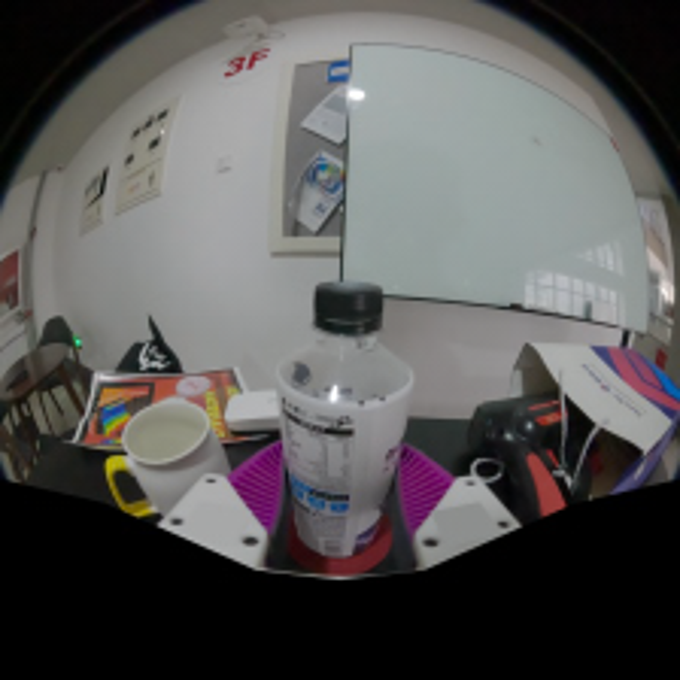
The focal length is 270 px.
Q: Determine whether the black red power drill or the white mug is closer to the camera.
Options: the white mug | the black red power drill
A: the white mug
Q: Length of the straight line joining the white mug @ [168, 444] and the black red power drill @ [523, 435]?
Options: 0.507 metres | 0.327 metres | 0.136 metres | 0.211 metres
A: 0.327 metres
